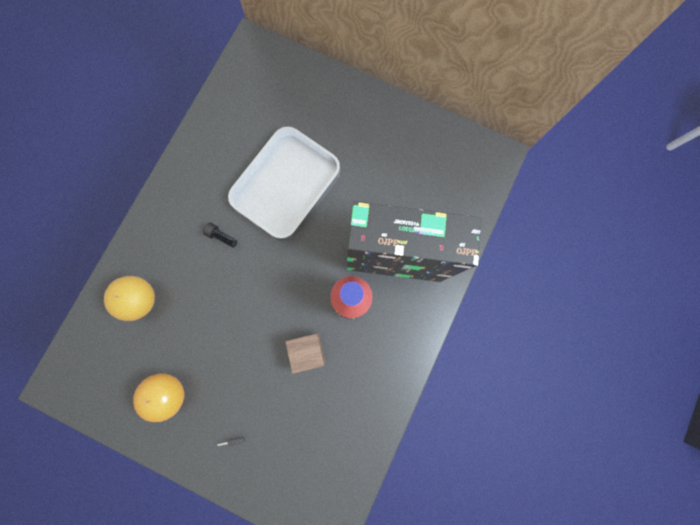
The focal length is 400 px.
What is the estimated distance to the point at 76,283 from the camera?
1511 mm

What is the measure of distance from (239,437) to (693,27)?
91.60 inches

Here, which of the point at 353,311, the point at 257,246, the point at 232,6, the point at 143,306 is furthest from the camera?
the point at 232,6

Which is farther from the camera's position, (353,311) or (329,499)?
(329,499)

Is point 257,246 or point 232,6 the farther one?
point 232,6

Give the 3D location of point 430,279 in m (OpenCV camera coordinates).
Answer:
(0.137, 0.029, 0.680)

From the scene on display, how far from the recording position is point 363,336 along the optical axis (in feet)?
2.245

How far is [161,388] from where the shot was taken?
24.01 inches

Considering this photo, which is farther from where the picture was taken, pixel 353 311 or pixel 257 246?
pixel 257 246

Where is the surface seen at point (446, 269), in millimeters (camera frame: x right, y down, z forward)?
(134, 9, 556)

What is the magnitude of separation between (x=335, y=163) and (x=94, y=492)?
1.474m

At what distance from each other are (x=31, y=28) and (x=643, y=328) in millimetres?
2719

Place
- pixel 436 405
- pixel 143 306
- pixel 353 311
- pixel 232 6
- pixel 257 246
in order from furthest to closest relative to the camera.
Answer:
1. pixel 232 6
2. pixel 436 405
3. pixel 257 246
4. pixel 143 306
5. pixel 353 311

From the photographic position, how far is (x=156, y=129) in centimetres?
160.9

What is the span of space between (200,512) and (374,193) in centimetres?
132.2

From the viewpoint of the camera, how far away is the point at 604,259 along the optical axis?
5.077 ft

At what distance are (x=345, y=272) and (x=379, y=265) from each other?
0.112 meters

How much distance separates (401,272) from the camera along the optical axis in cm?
64.4

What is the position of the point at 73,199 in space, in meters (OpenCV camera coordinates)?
(-1.074, -0.243, 1.560)

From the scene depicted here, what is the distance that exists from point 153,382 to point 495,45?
717mm

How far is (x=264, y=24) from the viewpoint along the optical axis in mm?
796

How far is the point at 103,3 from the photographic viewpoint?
1.691 meters

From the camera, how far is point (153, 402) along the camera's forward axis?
0.601 metres
